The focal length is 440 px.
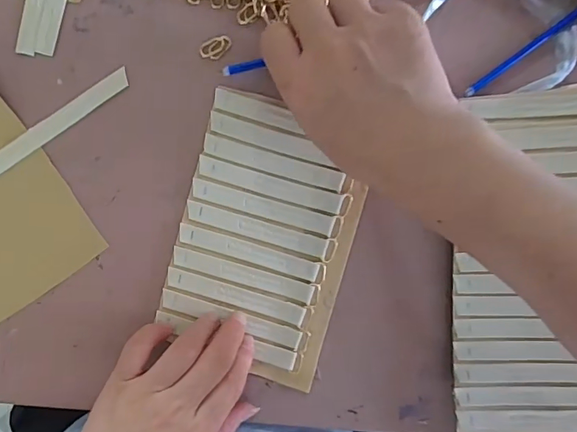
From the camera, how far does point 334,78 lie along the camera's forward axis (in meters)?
0.26

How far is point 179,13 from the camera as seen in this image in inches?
12.18

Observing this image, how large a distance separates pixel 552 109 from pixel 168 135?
0.25 m

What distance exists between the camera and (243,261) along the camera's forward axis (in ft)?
1.02

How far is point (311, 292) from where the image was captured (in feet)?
1.04

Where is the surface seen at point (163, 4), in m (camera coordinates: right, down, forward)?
(-0.087, -0.141, 0.308)

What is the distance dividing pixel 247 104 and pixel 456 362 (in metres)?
0.23

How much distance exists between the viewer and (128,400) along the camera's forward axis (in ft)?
0.82

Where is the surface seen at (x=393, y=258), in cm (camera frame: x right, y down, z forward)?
(7.0, 3.2, 33.2)

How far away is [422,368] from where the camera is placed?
0.34 meters

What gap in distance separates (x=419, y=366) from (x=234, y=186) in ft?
0.61

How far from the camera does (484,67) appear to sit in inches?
13.82

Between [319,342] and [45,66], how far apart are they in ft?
0.88

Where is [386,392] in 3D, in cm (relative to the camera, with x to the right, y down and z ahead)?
(6.9, 13.1, 33.2)

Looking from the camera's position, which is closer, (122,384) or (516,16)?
(122,384)

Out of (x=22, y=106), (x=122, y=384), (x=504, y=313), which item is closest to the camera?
(x=122, y=384)

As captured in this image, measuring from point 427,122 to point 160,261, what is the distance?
18.1 cm

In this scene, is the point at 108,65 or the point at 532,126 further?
the point at 532,126

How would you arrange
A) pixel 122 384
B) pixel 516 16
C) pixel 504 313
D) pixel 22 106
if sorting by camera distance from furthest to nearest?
pixel 516 16
pixel 504 313
pixel 22 106
pixel 122 384

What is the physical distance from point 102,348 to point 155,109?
171 millimetres

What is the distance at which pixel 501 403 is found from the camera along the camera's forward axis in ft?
1.06

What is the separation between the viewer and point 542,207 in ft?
0.78
